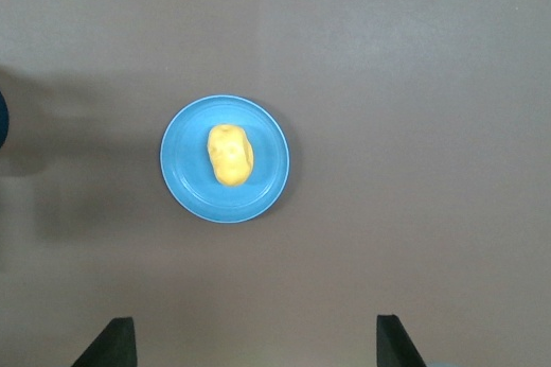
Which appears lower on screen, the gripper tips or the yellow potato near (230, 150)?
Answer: the gripper tips
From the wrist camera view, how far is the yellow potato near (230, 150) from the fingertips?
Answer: approximately 44.1 centimetres
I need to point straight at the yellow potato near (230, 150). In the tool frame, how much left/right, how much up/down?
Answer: 6.1 centimetres to the left; 4.3 centimetres up
